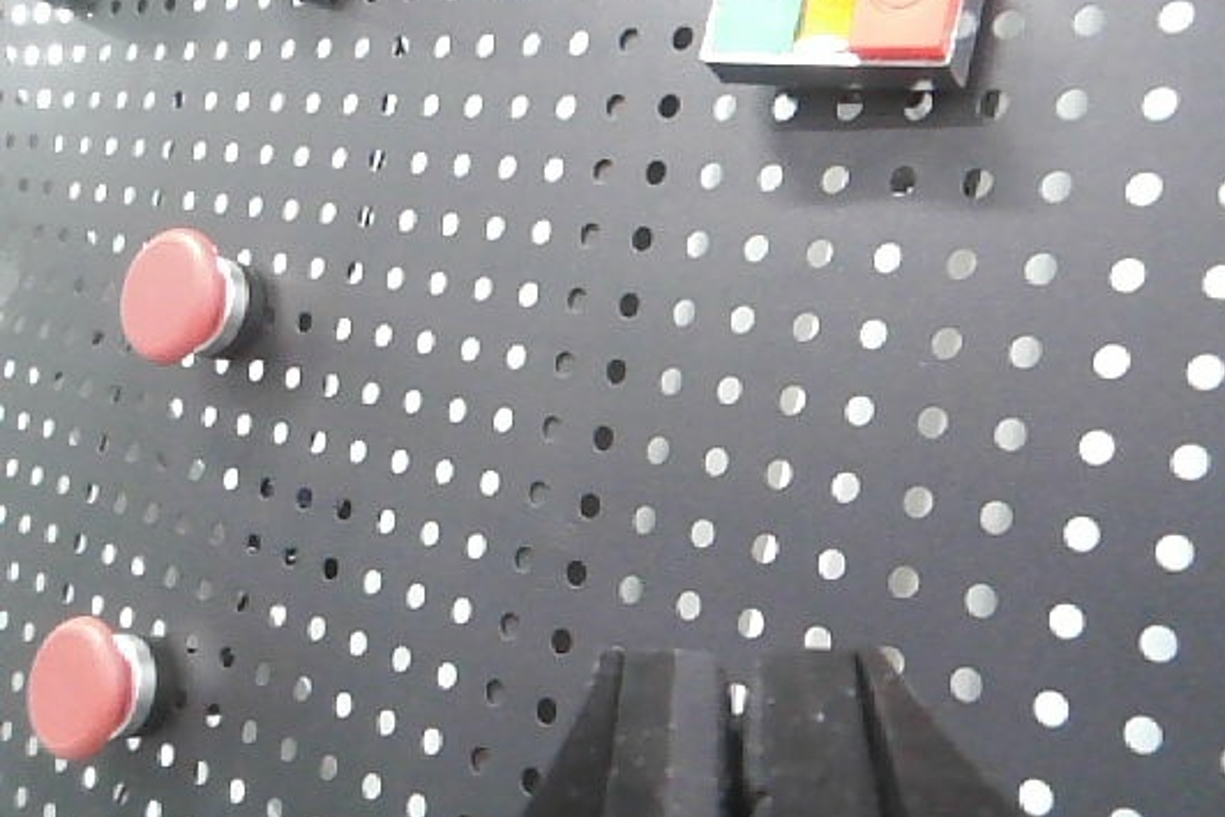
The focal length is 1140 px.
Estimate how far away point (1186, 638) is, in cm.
20.0
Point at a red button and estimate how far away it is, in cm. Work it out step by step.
Position in the image: (79, 693)
Opposite edges: (81, 617), (81, 758)
Apparent size = 758 - 617 = 141 px
Actual size ≈ 3.8 cm
Depth = focal length · actual size / apparent size = 1140 · 3.8 / 141 = 30.7 cm
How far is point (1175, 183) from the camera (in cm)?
20.9
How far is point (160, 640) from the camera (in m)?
0.335
